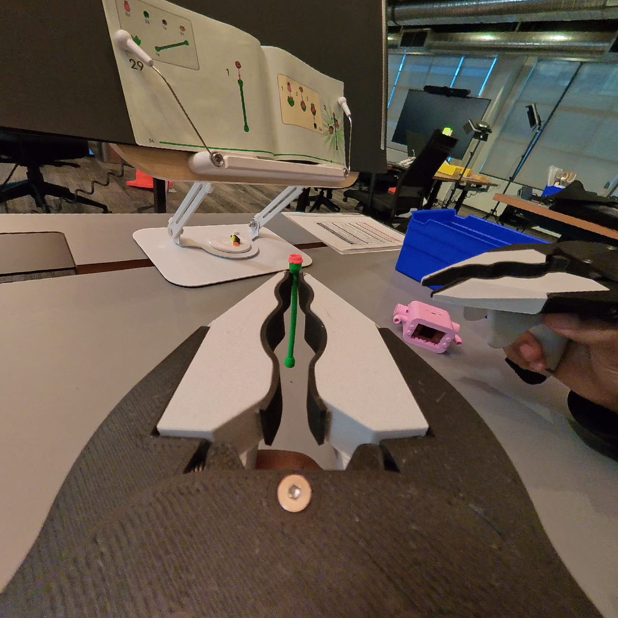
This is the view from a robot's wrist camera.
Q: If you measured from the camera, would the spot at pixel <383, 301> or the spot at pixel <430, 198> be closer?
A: The spot at pixel <383, 301>
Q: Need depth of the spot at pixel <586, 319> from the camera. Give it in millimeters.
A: 198 millimeters
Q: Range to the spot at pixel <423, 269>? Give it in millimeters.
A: 476 millimeters
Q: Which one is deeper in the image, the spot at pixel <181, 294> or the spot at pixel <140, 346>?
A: The spot at pixel <181, 294>
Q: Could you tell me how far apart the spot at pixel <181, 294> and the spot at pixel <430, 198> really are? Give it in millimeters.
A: 4396 millimeters
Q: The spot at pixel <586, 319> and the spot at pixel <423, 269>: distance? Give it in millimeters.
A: 288 millimeters
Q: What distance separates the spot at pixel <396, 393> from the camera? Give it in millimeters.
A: 74 millimeters
